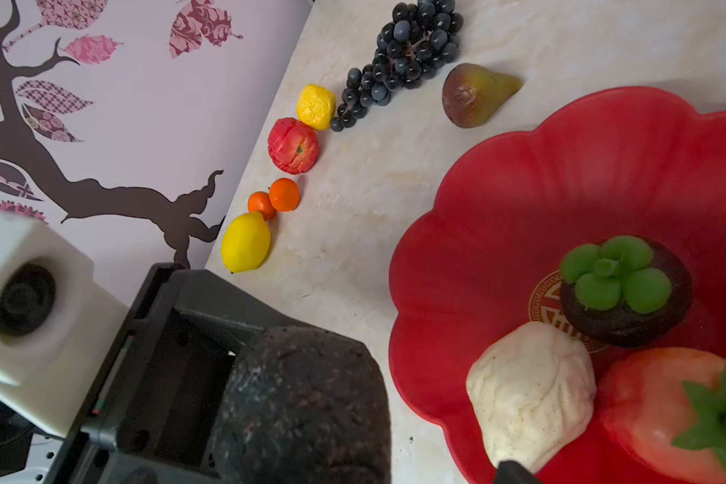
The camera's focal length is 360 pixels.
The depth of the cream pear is 205 mm.
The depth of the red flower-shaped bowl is 292 mm.
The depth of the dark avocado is 90 mm.
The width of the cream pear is 79 mm.
